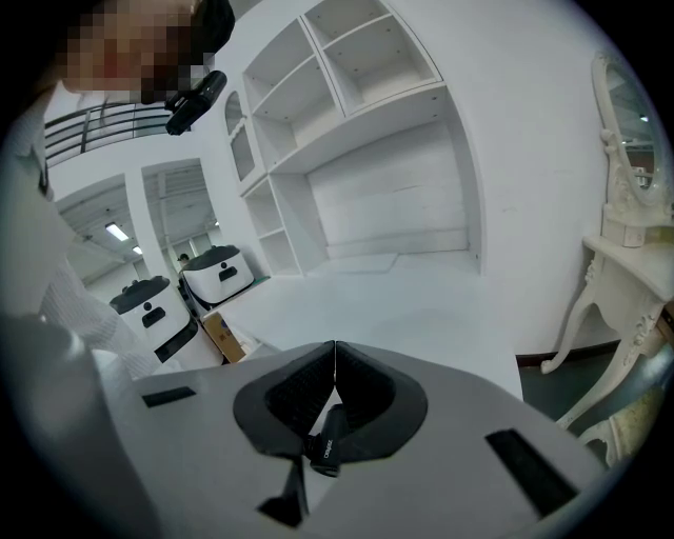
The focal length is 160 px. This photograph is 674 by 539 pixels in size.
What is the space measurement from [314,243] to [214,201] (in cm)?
168.2

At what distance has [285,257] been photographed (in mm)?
981

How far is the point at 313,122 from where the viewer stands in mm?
631

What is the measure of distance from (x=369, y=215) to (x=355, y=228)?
0.099 meters

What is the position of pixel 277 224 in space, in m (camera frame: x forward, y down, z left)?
(0.937, -0.256, 0.369)

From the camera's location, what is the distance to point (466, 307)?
28.1 cm

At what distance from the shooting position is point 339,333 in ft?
1.131

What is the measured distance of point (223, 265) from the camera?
45.02 inches

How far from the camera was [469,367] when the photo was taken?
0.556 feet

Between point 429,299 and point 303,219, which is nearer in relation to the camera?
point 429,299

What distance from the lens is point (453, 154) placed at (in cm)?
43.2

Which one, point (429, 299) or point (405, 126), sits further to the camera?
point (405, 126)

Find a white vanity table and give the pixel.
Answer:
(631, 242)

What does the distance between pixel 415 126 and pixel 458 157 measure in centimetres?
20.3

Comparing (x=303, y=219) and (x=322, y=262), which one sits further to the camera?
(x=322, y=262)

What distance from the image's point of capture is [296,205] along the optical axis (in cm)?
72.6

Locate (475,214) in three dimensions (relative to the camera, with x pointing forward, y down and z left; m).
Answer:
(0.366, -0.151, -0.402)

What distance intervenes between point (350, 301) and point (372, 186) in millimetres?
504
